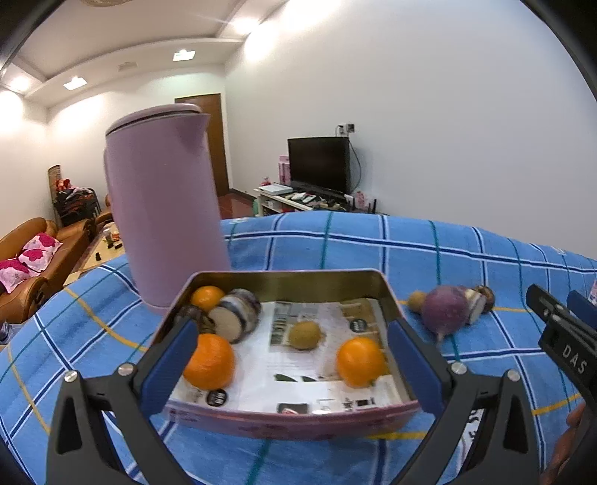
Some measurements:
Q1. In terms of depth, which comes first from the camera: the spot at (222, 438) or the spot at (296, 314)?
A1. Between the spot at (222, 438) and the spot at (296, 314), the lens is nearest to the spot at (222, 438).

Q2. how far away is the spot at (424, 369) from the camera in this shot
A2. The camera is separated from the spot at (424, 369) by 0.069 metres.

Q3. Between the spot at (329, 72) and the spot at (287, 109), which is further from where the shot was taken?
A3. For the spot at (287, 109) versus the spot at (329, 72), the deeper object is the spot at (287, 109).

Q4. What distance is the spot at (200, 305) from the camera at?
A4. The estimated depth of the spot at (200, 305) from the camera is 0.212 metres.

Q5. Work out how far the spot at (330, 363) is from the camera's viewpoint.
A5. From the viewpoint of this photo, the spot at (330, 363) is 0.182 metres away.

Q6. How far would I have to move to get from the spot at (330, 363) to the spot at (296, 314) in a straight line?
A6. distance from the spot at (330, 363) to the spot at (296, 314) is roughly 0.071 metres

